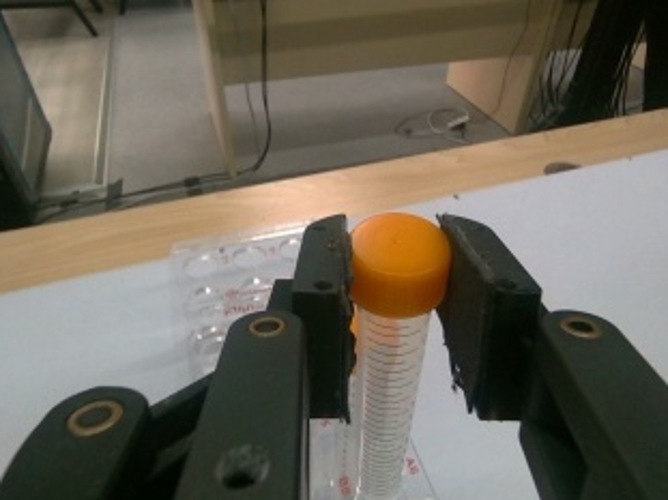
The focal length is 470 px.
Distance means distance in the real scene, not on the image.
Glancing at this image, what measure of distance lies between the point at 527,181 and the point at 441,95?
6.230 ft

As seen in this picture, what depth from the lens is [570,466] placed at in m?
0.07

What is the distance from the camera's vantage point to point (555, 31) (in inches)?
61.88

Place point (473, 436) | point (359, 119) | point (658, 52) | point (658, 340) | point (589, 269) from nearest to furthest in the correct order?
point (473, 436)
point (658, 340)
point (589, 269)
point (658, 52)
point (359, 119)

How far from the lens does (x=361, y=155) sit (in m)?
1.74

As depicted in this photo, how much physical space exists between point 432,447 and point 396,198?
241 mm

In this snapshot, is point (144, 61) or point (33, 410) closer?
point (33, 410)

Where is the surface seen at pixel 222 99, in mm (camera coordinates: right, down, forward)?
(-354, -478, 1489)

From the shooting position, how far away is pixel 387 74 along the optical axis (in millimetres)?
2344

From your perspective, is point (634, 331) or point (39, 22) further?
point (39, 22)

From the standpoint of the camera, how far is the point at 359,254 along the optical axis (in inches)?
3.61

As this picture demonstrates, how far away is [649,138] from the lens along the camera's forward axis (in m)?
0.52

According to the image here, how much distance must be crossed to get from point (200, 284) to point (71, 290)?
9.0 centimetres

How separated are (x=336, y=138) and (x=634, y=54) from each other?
1012mm

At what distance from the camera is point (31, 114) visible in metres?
1.56

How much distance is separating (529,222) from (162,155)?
1.62 metres

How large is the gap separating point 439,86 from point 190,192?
52.65 inches

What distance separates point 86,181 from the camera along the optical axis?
5.258 ft

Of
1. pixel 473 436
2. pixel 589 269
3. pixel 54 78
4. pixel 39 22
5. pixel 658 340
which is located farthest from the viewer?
pixel 39 22

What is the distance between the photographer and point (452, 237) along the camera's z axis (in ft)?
0.31

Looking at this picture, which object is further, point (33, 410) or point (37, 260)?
point (37, 260)

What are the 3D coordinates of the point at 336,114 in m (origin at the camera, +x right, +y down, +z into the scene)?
(0.011, -0.579, 1.997)

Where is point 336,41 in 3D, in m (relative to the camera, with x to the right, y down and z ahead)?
(0.008, -0.637, 1.422)
